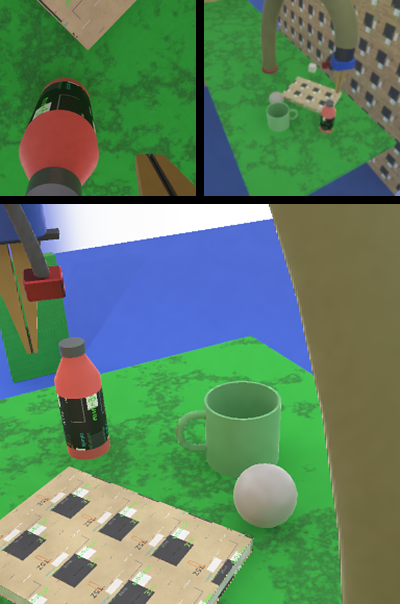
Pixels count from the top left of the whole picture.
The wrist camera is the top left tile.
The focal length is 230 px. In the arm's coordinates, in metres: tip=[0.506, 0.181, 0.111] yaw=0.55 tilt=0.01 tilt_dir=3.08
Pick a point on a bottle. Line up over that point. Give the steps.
Bottle: pixel (60, 141)
Spot straight below the gripper: (103, 70)
Gap right in the image ≈ -0.039 m
Gap up in the image ≈ -0.016 m
Image right, in the arm's axes = (cos(yaw), sin(yaw)) = (cos(0.55), sin(0.55)) = (0.853, 0.523)
Image up, in the arm's axes = (-sin(yaw), cos(yaw)) = (-0.523, 0.853)
Move = gap right · image right + gap up · image up = -0.039 · (0.853, 0.523) + (-0.016) · (-0.523, 0.853) = (-0.025, -0.034) m
Target = tip + move = (0.506, 0.181) + (-0.025, -0.034) = (0.481, 0.147) m
Distance to move = √((-0.025)² + (-0.034)²) = 0.042 m
Lined up to begin with (within 0.02 m)? 0.042 ≥ 0.02, so no
